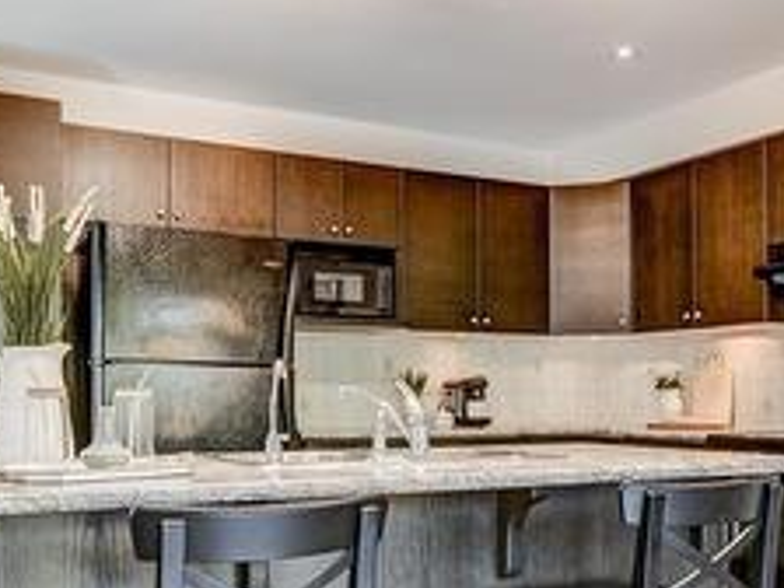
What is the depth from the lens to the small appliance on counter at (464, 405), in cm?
530.9
